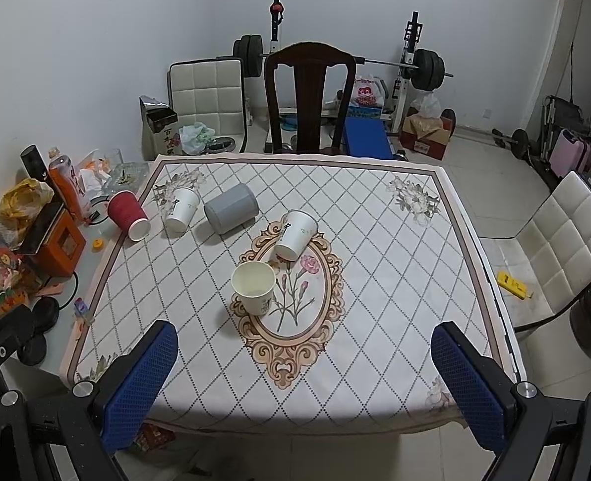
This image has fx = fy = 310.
Please report the distance between the lens and the oval floral medallion seen at <291, 301>. Measure in inches. Leave out the unit.
22.9
Next, the distance between the white paper cup seen at <296, 235> and the grey cylindrical cup seen at <230, 210>. Measure in inches. Leave out the unit.
6.1
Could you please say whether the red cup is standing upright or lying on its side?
The red cup is lying on its side.
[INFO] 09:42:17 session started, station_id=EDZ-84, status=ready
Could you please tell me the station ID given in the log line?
EDZ-84
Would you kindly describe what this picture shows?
Several cups are scattered on a table with a patterned cloth, with a dark wooden chair and a barbell rack behind it and two blue-padded gripper fingers in the foreground.
Work out how far the grey cylindrical cup seen at <230, 210> is from the camera's viewpoint. Measure in inches. Leave out the unit.
25.5
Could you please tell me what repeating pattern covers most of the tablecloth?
A diamond lattice pattern
